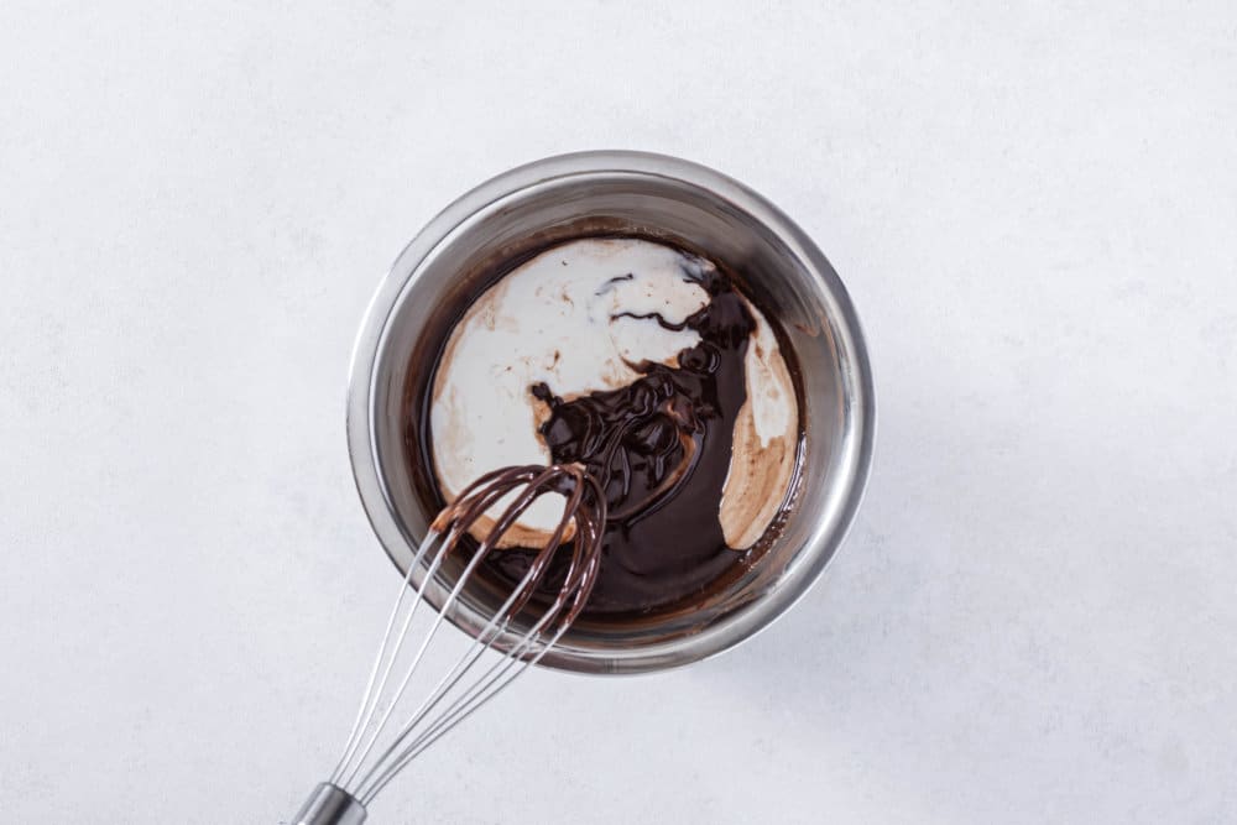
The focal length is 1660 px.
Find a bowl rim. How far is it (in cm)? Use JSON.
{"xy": [716, 191], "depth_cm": 61.2}
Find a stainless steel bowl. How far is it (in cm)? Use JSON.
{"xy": [659, 214], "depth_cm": 64.7}
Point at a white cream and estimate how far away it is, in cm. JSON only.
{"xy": [589, 358], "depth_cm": 64.9}
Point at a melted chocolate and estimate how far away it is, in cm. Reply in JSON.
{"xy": [657, 463], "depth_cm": 64.6}
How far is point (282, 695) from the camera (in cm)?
71.4
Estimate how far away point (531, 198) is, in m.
0.623
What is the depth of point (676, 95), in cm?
70.9
